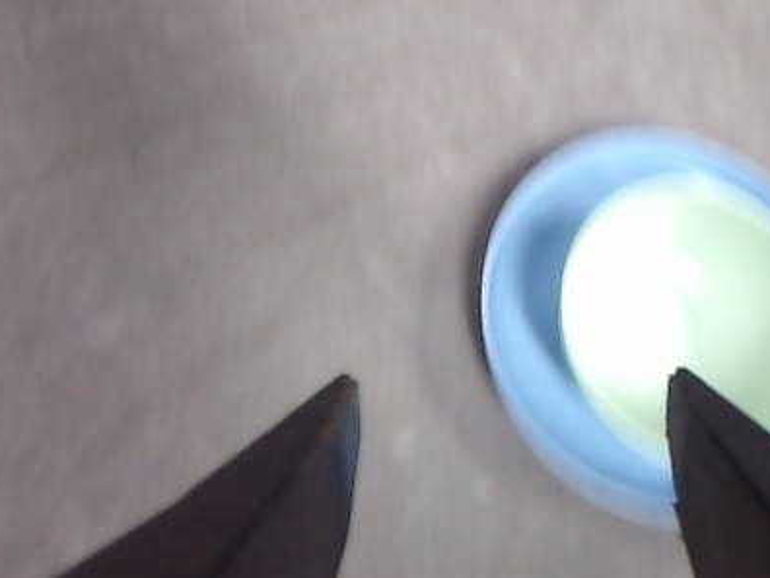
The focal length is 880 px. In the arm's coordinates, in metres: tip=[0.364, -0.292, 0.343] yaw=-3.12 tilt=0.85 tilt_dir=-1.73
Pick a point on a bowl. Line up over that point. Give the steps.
Bowl: at (697, 304)
Spot straight below the gripper: (382, 568)
Error right in the image ≈ 0.162 m
Error up in the image ≈ 0.133 m
Image right, in the arm's axes = (cos(yaw), sin(yaw)) = (cos(-3.12), sin(-3.12)) = (-1.000, -0.022)
Image up, in the arm's axes = (-sin(yaw), cos(yaw)) = (0.022, -1.000)
Move = error right × image right + error up × image up = 0.162 × (-1.000, -0.022) + 0.133 × (0.022, -1.000) = (-0.159, -0.137) m
New position = tip + move = (0.364, -0.292) + (-0.159, -0.137) = (0.205, -0.429) m
Distance to move = √((-0.159)² + (-0.137)²) = 0.210 m
Already lined up (within 0.02 m)? 0.210 ≥ 0.02, so no
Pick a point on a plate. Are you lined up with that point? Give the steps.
Plate: at (520, 304)
Spot straight below the gripper: (382, 568)
Error right in the image ≈ 0.062 m
Error up in the image ≈ 0.124 m
Image right, in the arm's axes = (cos(yaw), sin(yaw)) = (cos(-3.12), sin(-3.12)) = (-1.000, -0.022)
Image up, in the arm's axes = (-sin(yaw), cos(yaw)) = (0.022, -1.000)
Move = error right × image right + error up × image up = 0.062 × (-1.000, -0.022) + 0.124 × (0.022, -1.000) = (-0.059, -0.125) m
New position = tip + move = (0.364, -0.292) + (-0.059, -0.125) = (0.305, -0.417) m
Distance to move = √((-0.059)² + (-0.125)²) = 0.138 m
Lined up (within 0.02 m)? 0.138 ≥ 0.02, so no
